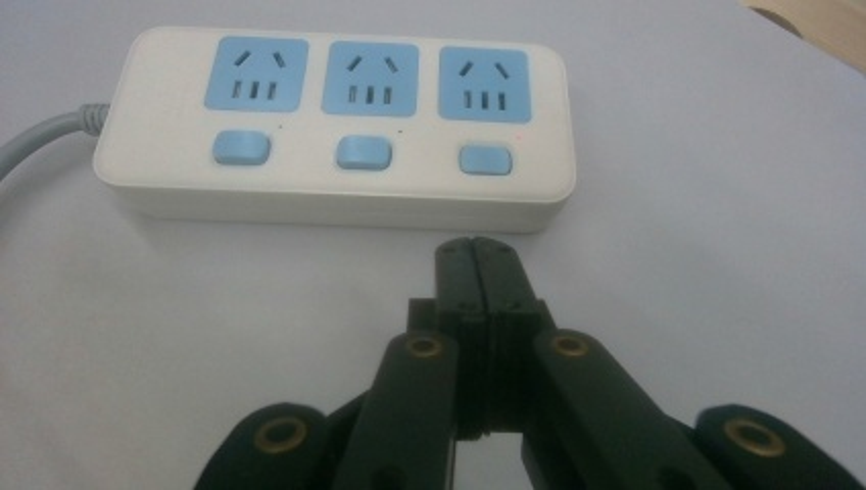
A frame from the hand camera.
Prompt: Please check if the power strip located at x=274, y=127's width goes beyond 3.4 centimeters.
A) Yes B) No
Response: A

Prompt: What is the longest measurement of the power strip located at x=274, y=127?
A) 4.9 centimeters B) 16.4 centimeters C) 9.0 centimeters
Response: B

Prompt: Along the viewing direction, how far away is the power strip located at x=274, y=127?
A) 15.6 centimeters B) 8.9 centimeters
Response: A

